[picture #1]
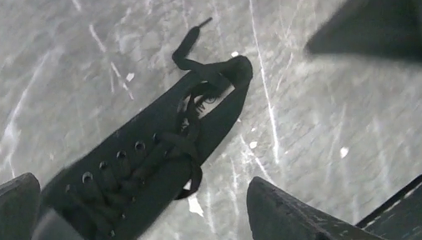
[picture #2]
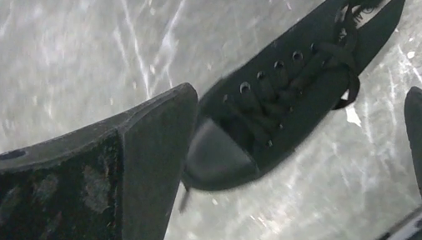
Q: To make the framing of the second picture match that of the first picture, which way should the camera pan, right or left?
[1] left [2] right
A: 2
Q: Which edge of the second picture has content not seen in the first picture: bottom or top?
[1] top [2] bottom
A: 2
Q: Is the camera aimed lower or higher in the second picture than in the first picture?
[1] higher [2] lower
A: 2
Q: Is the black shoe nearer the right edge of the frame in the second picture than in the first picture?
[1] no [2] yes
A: 2
